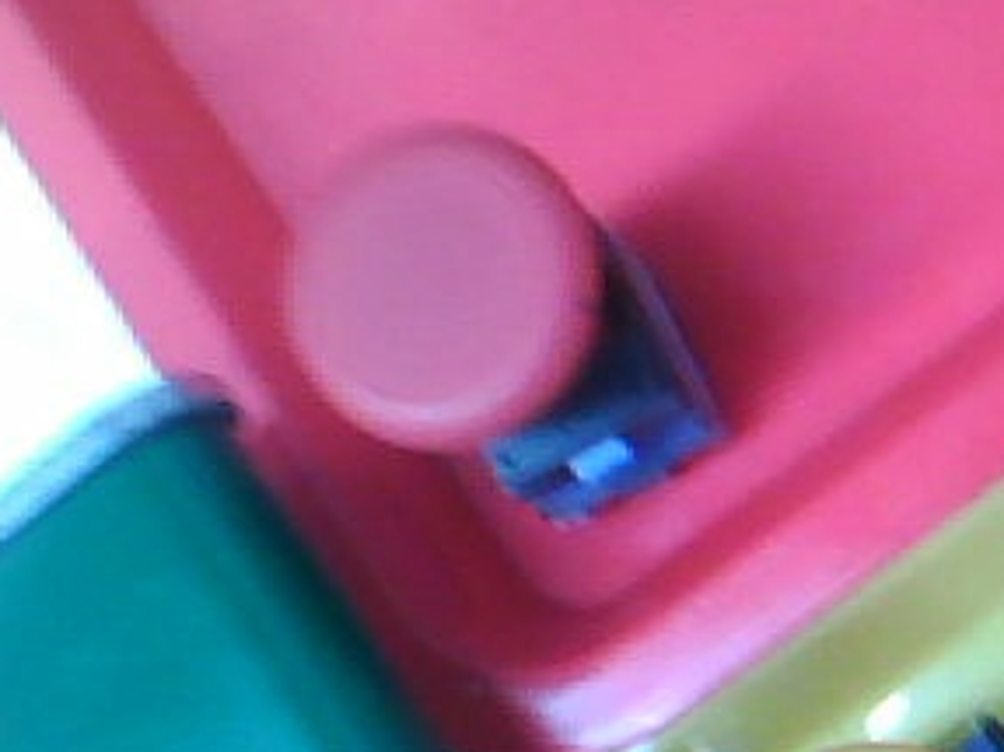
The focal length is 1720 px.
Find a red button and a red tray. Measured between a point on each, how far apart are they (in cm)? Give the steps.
Red button: at (449, 257), depth ≈ 19.9 cm
Red tray: at (970, 12), depth ≈ 26.7 cm
Offset in the image plane ≈ 8.6 cm
Depth offset = 26.7 − 19.9 = 6.8 cm
Distance = √(offset in the image plane² + depth offset²) = √(8.6² + 6.8²) = 11.0 cm
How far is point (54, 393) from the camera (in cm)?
30.2
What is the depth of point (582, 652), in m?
0.243
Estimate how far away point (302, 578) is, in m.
0.219
